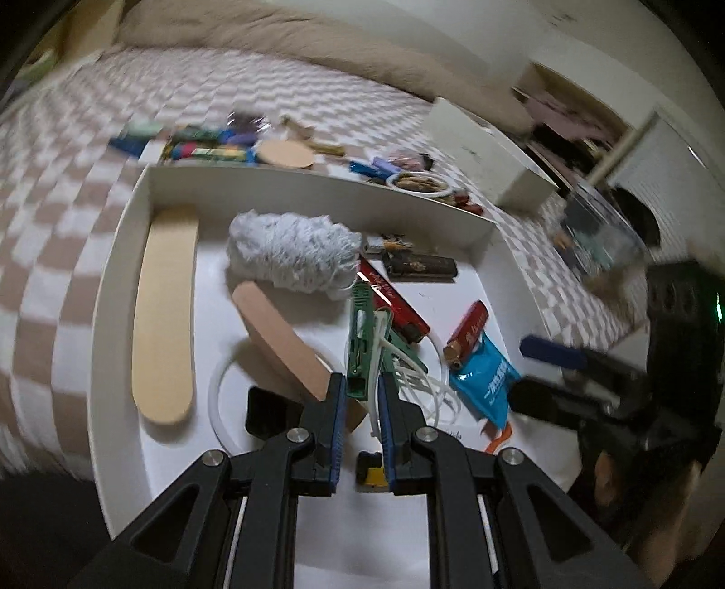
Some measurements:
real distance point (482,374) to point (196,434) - 20.2 cm
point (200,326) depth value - 14.0 cm
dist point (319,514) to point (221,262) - 16.3 cm
